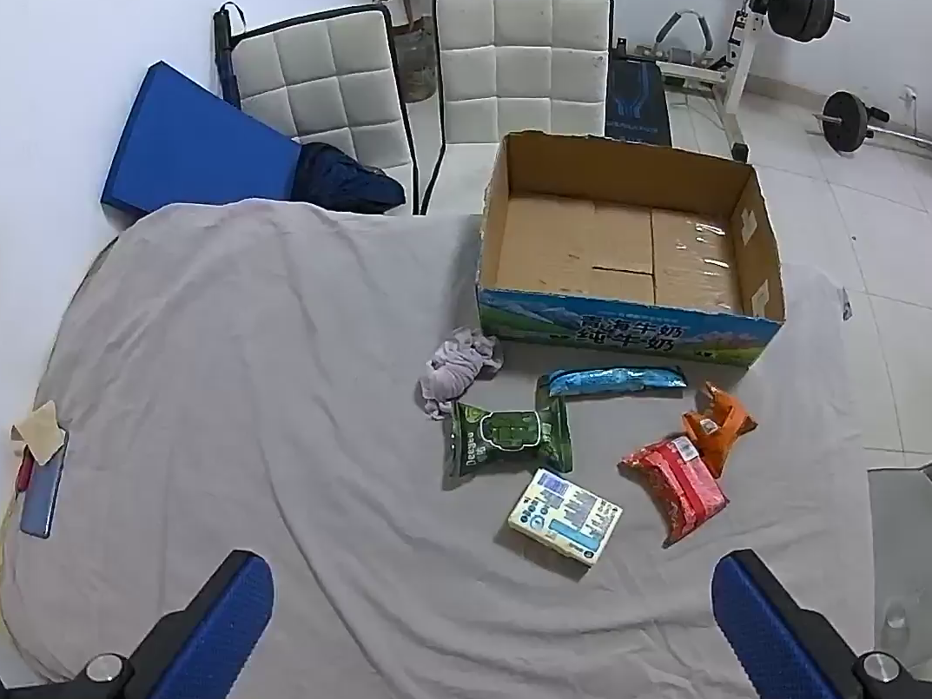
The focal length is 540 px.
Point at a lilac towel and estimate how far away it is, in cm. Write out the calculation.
Location: (466, 352)
Edge pixels: (422, 399), (491, 337)
Size in the image = sqrt((491 - 422)^2 + (399 - 337)^2) = 93 px
Actual size ≈ 10.3 cm
Depth = focal length * actual size / size in the image = 540 * 10.3 / 93 = 59.8 cm
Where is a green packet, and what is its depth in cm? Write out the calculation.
Location: (479, 435)
Edge pixels: (448, 440), (569, 435)
Size in the image = sqrt((569 - 448)^2 + (440 - 435)^2) = 121 px
Actual size ≈ 12.8 cm
Depth = focal length * actual size / size in the image = 540 * 12.8 / 121 = 57.1 cm
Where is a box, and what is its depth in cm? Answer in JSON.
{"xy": [619, 247], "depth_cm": 69.2}
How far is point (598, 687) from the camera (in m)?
0.465
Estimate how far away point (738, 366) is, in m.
0.613
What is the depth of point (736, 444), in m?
0.573
